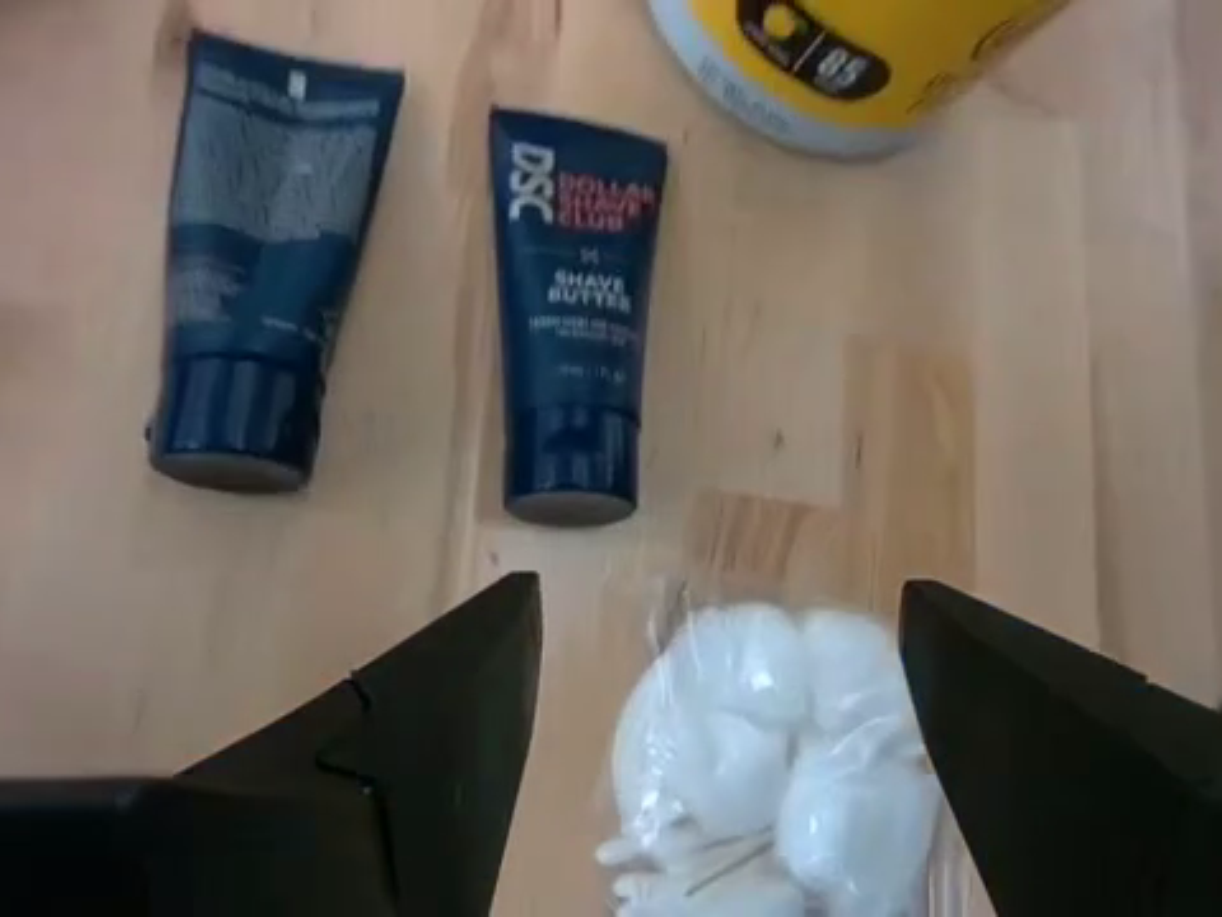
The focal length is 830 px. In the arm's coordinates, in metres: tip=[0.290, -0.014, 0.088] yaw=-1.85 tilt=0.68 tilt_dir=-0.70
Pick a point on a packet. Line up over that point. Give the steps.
Packet: at (775, 750)
Where the gripper would land: (576, 643)
Error right in the picture ≈ 0.040 m
Error up in the picture ≈ -0.023 m
Picture right, in the arm's axes = (cos(yaw), sin(yaw)) = (cos(-1.85), sin(-1.85)) = (-0.276, -0.961)
Picture up, in the arm's axes = (-sin(yaw), cos(yaw)) = (0.961, -0.276)
Move = error right × picture right + error up × picture up = 0.040 × (-0.276, -0.961) + (-0.023) × (0.961, -0.276) = (-0.033, -0.032) m
Target = tip + move = (0.290, -0.014) + (-0.033, -0.032) = (0.257, -0.046) m
Distance to move = √((-0.033)² + (-0.032)²) = 0.046 m
Lined up before the move (within 0.02 m)? 0.046 ≥ 0.02, so no
